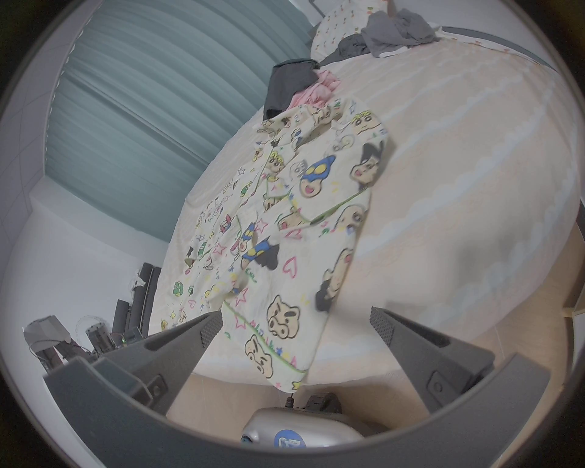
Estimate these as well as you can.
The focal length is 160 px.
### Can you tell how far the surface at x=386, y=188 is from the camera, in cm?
Around 13.7 cm

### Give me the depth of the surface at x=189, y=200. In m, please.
Around 1.061 m

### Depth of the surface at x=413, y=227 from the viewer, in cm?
Around 10.5 cm

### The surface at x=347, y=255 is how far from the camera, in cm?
Around 13.4 cm

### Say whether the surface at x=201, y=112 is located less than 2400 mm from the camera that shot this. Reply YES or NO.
YES

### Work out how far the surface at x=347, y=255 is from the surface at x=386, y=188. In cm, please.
Around 7.7 cm

